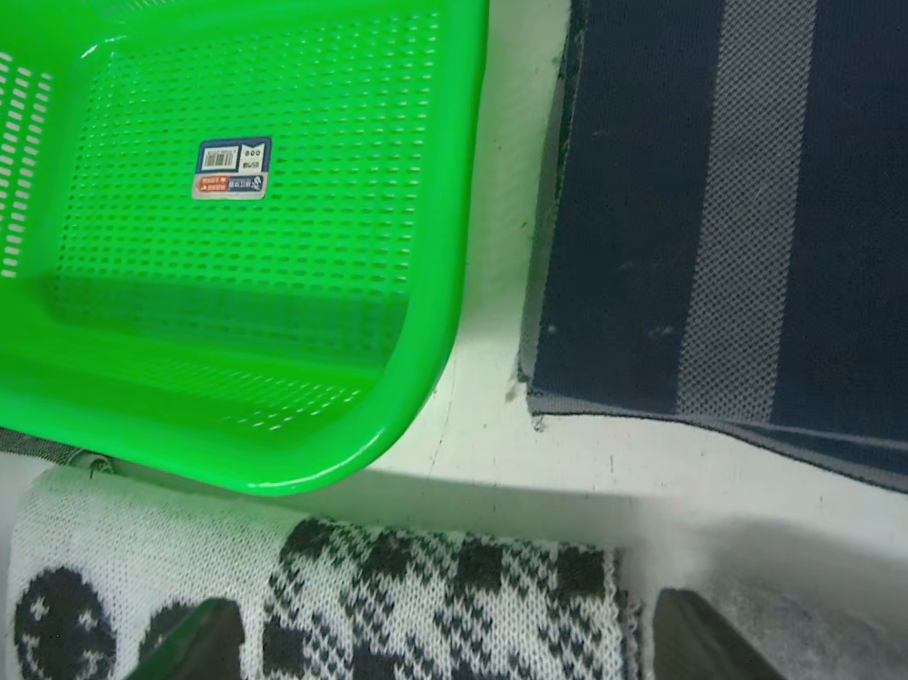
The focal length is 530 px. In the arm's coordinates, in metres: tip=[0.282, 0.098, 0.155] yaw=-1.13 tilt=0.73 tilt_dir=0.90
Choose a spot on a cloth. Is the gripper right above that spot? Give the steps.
Cloth: at (843, 262)
Spot straight below the gripper: (521, 485)
Error right in the picture ~ 0.112 m
Error up in the picture ~ 0.078 m
Picture right, in the arm's axes = (cos(yaw), sin(yaw)) = (cos(-1.13), sin(-1.13)) = (0.427, -0.904)
Picture up, in the arm's axes = (-sin(yaw), cos(yaw)) = (0.904, 0.427)
Move = error right * picture right + error up * picture up = 0.112 * (0.427, -0.904) + 0.078 * (0.904, 0.427) = (0.118, -0.068) m
Target = tip + move = (0.282, 0.098) + (0.118, -0.068) = (0.400, 0.030) m
Length of the move = sqrt(0.118**2 + (-0.068)**2) = 0.136 m
Lined up (within 0.02 m)? 0.136 >= 0.02, so no
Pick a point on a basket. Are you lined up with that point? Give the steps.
Basket: at (143, 253)
Spot straight below the gripper: (521, 485)
Error right in the picture ~ -0.227 m
Error up in the picture ~ 0.117 m
Picture right, in the arm's axes = (cos(yaw), sin(yaw)) = (cos(-1.13), sin(-1.13)) = (0.427, -0.904)
Picture up, in the arm's axes = (-sin(yaw), cos(yaw)) = (0.904, 0.427)
Move = error right * picture right + error up * picture up = -0.227 * (0.427, -0.904) + 0.117 * (0.904, 0.427) = (0.009, 0.255) m
Target = tip + move = (0.282, 0.098) + (0.009, 0.255) = (0.291, 0.353) m
Length of the move = sqrt(0.009**2 + 0.255**2) = 0.255 m
Lined up (within 0.02 m)? 0.255 >= 0.02, so no
